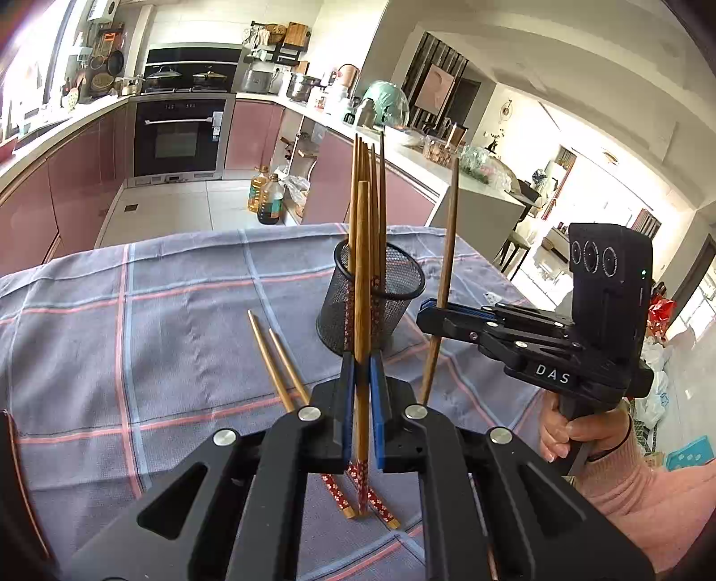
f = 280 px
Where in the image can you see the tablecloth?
134,313
